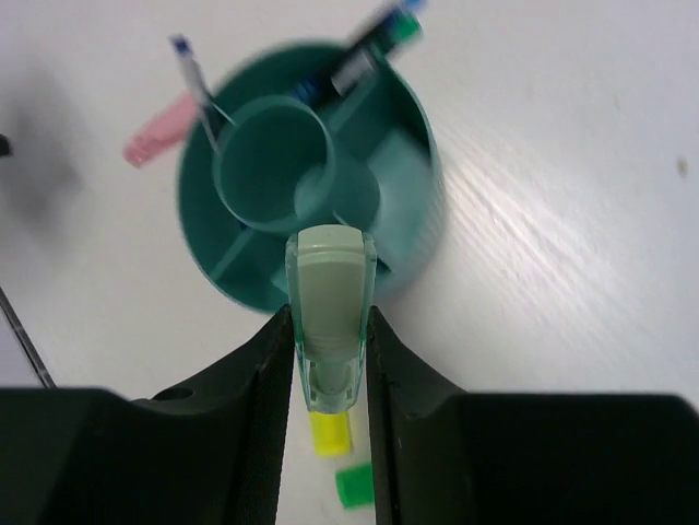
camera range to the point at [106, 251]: 384 mm.
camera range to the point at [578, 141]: 273 mm.
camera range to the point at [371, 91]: 226 mm.
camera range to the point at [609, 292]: 263 mm.
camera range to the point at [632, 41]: 267 mm.
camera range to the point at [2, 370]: 410 mm.
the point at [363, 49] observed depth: 213 mm.
